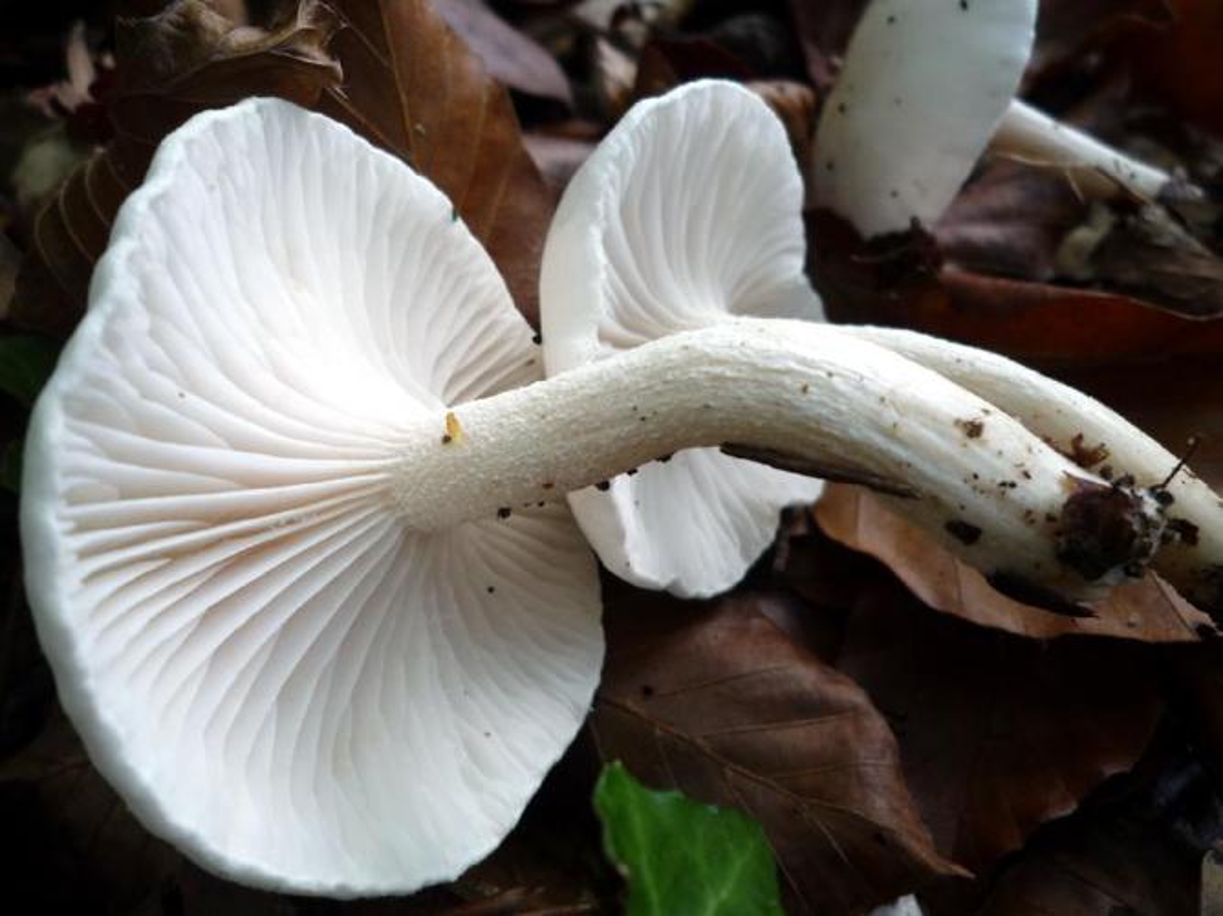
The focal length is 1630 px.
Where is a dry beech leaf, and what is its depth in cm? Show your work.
Pixel: (980, 598)
Endpoints: (819, 521), (1211, 631)
Span in pixels = √((1211 - 819)² + (631 - 521)²) = 407 px
Actual span ≈ 3.6 cm
Depth = focal length · actual span / span in pixels = 1630 · 3.6 / 407 = 14.4 cm
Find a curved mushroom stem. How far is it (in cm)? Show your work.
Pixel: (804, 429)
Endpoints: (425, 418), (1161, 506)
Span in pixels = √((1161 - 425)² + (506 - 418)²) = 741 px
Actual span ≈ 5.5 cm
Depth = focal length · actual span / span in pixels = 1630 · 5.5 / 741 = 12.1 cm
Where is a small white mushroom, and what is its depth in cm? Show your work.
Pixel: (416, 493)
Endpoints: (32, 548), (1139, 493)
Span in pixels = √((1139 - 32)² + (548 - 493)²) = 1108 px
Actual span ≈ 8.1 cm
Depth = focal length · actual span / span in pixels = 1630 · 8.1 / 1108 = 11.9 cm
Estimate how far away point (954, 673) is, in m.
0.14
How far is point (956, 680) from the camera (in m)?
0.14
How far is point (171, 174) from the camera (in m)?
0.11
